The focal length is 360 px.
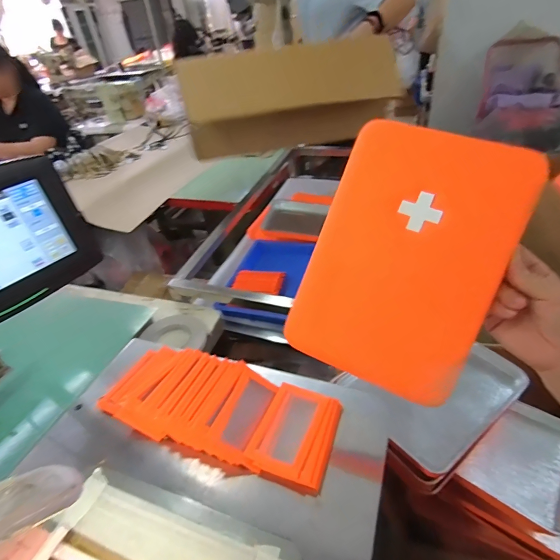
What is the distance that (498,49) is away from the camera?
1.275 metres

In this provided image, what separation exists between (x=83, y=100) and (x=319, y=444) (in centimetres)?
253.0

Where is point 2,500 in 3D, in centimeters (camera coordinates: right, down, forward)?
(-14.2, 11.3, 18.0)

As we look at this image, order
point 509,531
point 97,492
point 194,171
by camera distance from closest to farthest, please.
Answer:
point 97,492, point 509,531, point 194,171

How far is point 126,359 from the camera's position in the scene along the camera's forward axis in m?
0.549

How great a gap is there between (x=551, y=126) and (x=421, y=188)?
49.81 inches

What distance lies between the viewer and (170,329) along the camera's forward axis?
0.720 metres

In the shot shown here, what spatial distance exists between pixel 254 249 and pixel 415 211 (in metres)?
0.665

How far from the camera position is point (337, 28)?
125.4cm

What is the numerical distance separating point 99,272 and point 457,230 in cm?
116.0

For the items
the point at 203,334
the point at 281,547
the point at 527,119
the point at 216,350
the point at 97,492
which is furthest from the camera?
the point at 527,119

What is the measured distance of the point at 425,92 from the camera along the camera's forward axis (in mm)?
2088

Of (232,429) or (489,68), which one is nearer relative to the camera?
(232,429)

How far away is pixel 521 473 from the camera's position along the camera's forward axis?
49.6cm

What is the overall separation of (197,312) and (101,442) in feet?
0.966

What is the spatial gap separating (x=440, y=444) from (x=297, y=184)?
101.3 centimetres

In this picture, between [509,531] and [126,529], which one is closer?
[126,529]

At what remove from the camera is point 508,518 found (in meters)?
0.474

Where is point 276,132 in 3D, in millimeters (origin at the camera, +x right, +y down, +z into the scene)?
(-9, -364, 904)

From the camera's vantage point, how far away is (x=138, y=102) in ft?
6.755

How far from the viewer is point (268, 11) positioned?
1440 mm

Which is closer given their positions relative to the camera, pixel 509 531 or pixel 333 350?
pixel 333 350

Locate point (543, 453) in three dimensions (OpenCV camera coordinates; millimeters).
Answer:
(375, 248, 519)
